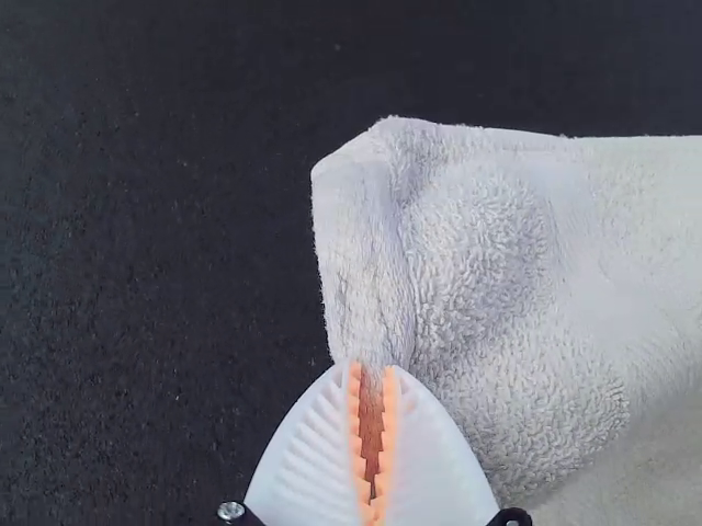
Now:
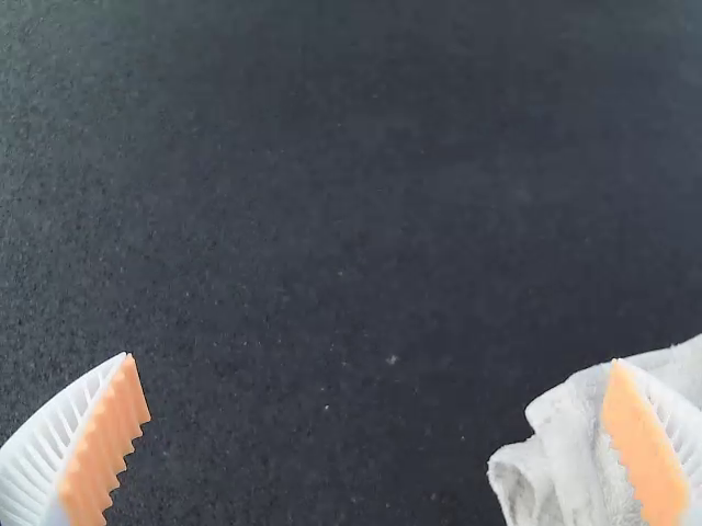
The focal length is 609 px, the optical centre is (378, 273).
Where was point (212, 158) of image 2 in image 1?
[104, 181]
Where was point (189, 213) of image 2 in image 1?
[82, 281]
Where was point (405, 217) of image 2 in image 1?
hidden
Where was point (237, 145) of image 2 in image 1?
[138, 154]
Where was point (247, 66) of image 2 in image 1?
[146, 19]
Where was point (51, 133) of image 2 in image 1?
out of view
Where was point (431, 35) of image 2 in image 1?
out of view
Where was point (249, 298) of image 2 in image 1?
[188, 417]
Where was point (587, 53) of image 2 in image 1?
out of view
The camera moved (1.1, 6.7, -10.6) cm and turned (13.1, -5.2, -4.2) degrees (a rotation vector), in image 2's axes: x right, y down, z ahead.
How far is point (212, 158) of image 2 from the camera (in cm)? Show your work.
Match in image 1: (104, 181)
Lens distortion: too large to triangulate
Depth: about 30.5 cm
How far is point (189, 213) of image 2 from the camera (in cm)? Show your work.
Match in image 1: (82, 281)
Lens distortion: too large to triangulate
Depth: about 28.7 cm
